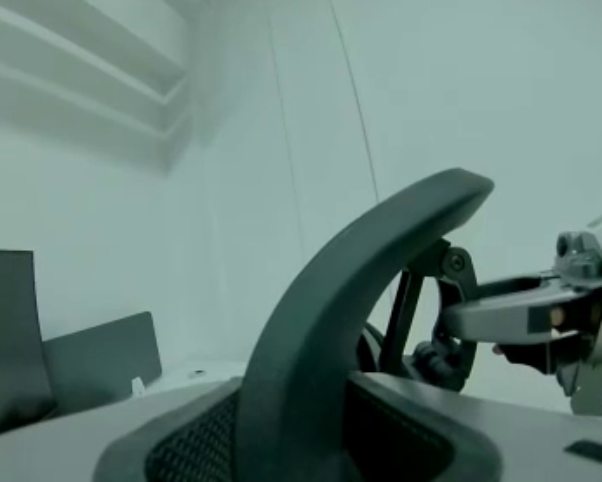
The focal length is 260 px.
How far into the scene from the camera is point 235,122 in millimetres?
1081

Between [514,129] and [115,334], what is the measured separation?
59.59 inches

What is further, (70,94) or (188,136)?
(188,136)

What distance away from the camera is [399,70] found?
35.22 inches

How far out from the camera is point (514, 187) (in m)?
0.79

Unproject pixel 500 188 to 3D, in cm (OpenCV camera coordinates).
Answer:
(71.1, -18.7, 80.7)

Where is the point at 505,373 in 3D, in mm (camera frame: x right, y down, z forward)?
(765, 488, 778)

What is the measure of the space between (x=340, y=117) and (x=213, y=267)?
2.699 ft

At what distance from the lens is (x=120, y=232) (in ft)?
2.87

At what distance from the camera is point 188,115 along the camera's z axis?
1131 mm

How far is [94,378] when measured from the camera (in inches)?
21.67

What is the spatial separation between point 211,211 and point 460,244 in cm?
100.3

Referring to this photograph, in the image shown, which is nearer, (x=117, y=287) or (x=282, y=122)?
(x=117, y=287)

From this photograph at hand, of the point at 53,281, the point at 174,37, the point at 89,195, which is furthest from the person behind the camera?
the point at 174,37

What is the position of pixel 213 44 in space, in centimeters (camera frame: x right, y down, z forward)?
(-43.4, -99.9, 110.4)

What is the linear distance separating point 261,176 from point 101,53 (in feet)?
2.77

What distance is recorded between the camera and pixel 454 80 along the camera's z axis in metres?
0.83

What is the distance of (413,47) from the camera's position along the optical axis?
2.855 feet

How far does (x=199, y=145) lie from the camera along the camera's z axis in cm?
112.2

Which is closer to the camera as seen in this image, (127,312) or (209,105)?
(127,312)

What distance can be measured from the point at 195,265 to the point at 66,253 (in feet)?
1.79

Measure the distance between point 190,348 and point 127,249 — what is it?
540mm

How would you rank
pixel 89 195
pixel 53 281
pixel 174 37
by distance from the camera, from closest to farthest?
pixel 53 281 < pixel 89 195 < pixel 174 37
